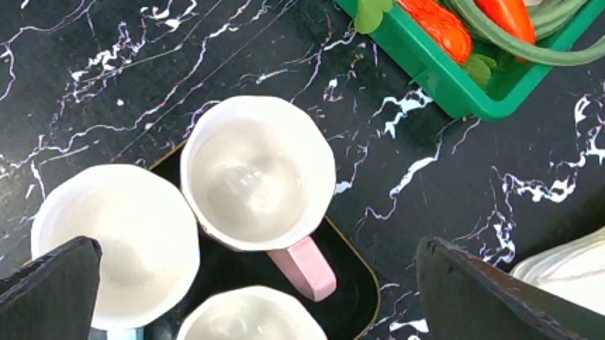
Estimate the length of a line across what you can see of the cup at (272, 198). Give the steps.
Physical span: about 7.6 cm
Edges: (186, 198), (331, 198)
Apparent span = 331 - 186 = 145 px
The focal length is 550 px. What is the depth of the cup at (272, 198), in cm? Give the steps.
Distance from the camera = focal length * physical span / apparent span = 550 * 7.6 / 145 = 28.8 cm
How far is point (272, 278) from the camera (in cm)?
39.5
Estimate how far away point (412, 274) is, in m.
0.417
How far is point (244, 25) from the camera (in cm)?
42.7
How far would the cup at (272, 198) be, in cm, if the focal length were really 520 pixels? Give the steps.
Distance from the camera = focal length * physical span / apparent span = 520 * 7.6 / 145 = 27.3 cm
